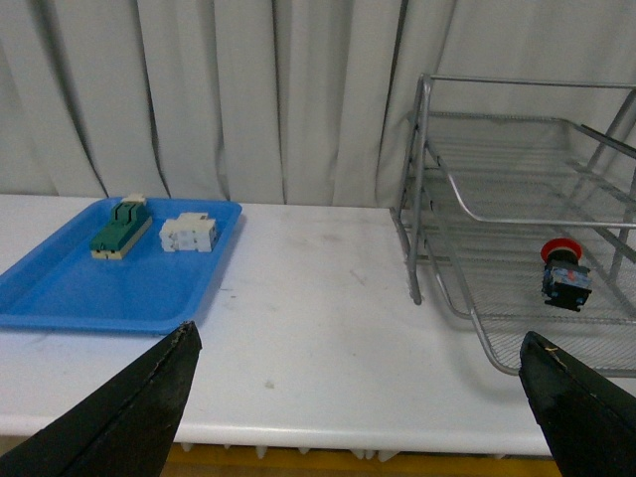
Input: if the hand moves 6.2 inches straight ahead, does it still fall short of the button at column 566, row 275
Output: yes
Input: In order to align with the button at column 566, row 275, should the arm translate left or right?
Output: Hmm, right.
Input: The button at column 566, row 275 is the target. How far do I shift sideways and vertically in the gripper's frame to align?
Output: Go 9.0 inches to the right and 5.6 inches down.
